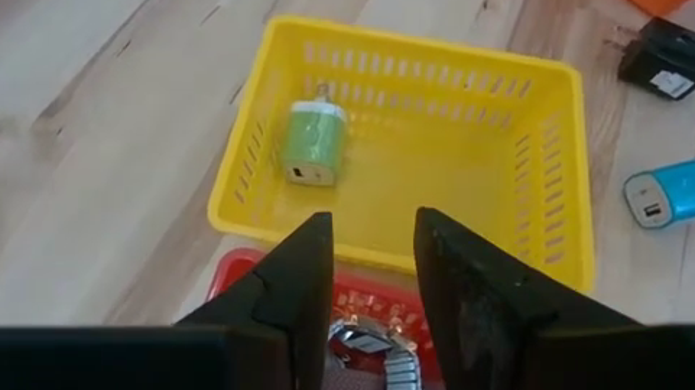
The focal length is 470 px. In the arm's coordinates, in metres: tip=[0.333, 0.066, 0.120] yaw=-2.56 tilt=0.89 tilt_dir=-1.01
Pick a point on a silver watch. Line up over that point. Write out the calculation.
Silver watch: at (364, 347)
Going straight down, the gripper lands at: (357, 306)
Error right in the image ≈ 0.004 m
Error up in the image ≈ -0.011 m
Image right, in the arm's axes = (cos(yaw), sin(yaw)) = (cos(-2.56), sin(-2.56)) = (-0.836, -0.549)
Image up, in the arm's axes = (-sin(yaw), cos(yaw)) = (0.549, -0.836)
Move = error right * image right + error up * image up = 0.004 * (-0.836, -0.549) + (-0.011) * (0.549, -0.836) = (-0.009, 0.007) m
New position = tip + move = (0.333, 0.066) + (-0.009, 0.007) = (0.324, 0.073) m
Length of the move = sqrt((-0.009)^2 + 0.007^2) = 0.011 m
Lined up to begin with (within 0.02 m)? 0.011 < 0.02, so yes
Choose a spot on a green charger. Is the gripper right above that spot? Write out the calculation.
Green charger: at (314, 142)
Going straight down, the gripper lands at: (357, 306)
Error right in the image ≈ -0.019 m
Error up in the image ≈ 0.081 m
Image right, in the arm's axes = (cos(yaw), sin(yaw)) = (cos(-2.56), sin(-2.56)) = (-0.836, -0.549)
Image up, in the arm's axes = (-sin(yaw), cos(yaw)) = (0.549, -0.836)
Move = error right * image right + error up * image up = -0.019 * (-0.836, -0.549) + 0.081 * (0.549, -0.836) = (0.060, -0.057) m
New position = tip + move = (0.333, 0.066) + (0.060, -0.057) = (0.393, 0.009) m
Length of the move = sqrt(0.060^2 + (-0.057)^2) = 0.083 m
Lined up (within 0.02 m)? 0.083 >= 0.02, so no
